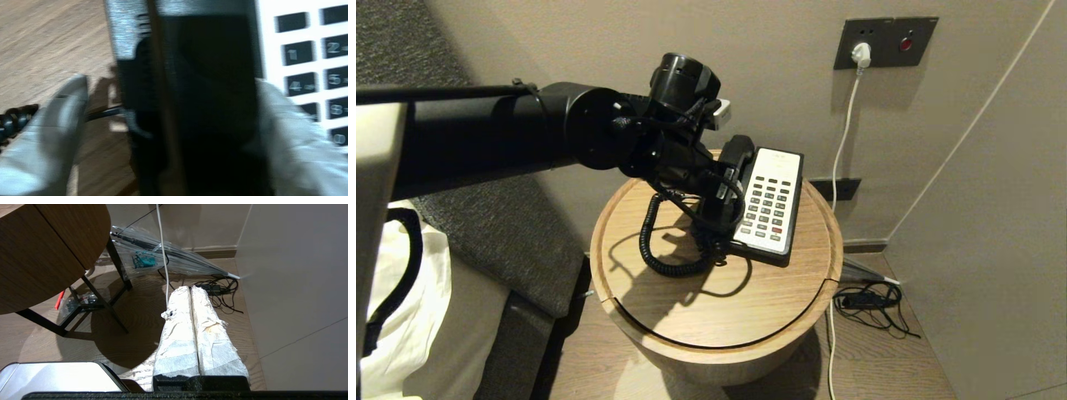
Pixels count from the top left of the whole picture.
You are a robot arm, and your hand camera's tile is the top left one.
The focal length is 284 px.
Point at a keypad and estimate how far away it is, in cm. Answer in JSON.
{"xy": [338, 52], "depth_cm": 14.0}
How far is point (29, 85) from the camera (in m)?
0.181
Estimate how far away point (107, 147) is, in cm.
18.2
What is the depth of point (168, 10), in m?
0.127
